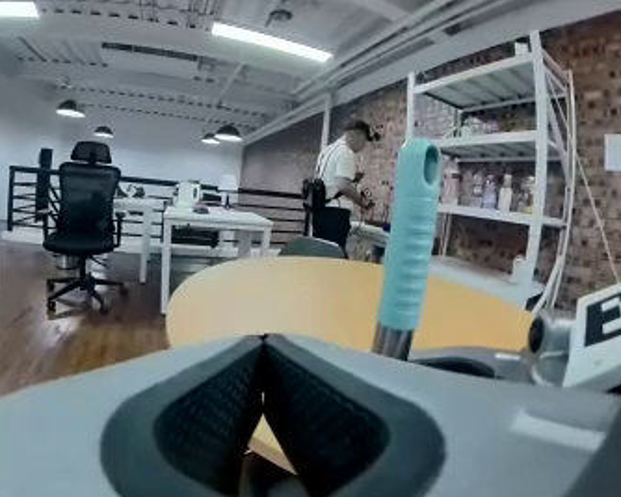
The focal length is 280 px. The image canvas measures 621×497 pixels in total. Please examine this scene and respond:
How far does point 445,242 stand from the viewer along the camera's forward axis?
2327 mm

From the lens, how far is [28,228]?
2674 mm

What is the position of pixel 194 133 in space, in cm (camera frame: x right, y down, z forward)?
(-216.0, -215.2, 465.2)

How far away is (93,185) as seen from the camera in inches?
68.88

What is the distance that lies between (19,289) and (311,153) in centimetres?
411.7

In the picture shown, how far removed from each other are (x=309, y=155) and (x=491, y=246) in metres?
3.13

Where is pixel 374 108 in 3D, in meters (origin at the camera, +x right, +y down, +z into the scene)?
(0.817, -1.649, 3.121)

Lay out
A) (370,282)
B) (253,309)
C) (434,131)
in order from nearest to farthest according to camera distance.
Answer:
(253,309) → (370,282) → (434,131)

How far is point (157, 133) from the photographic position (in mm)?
4288

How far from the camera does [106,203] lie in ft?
6.02

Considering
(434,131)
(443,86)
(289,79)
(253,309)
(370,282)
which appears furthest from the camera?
(289,79)

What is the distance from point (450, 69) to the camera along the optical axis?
7.138 feet

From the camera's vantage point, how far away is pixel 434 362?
0.17 m

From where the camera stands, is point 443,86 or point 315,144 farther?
point 315,144

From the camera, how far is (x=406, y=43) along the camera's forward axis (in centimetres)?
225.1

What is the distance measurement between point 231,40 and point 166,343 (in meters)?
3.36

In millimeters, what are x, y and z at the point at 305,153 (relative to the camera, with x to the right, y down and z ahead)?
(-53, -1575, 4497)

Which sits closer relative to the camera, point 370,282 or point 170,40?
point 370,282

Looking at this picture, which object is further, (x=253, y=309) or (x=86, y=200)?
(x=86, y=200)

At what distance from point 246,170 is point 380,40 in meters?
3.83

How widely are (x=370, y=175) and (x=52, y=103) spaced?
5.42 m

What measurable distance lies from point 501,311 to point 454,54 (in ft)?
8.15

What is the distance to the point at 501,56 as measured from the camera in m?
1.74
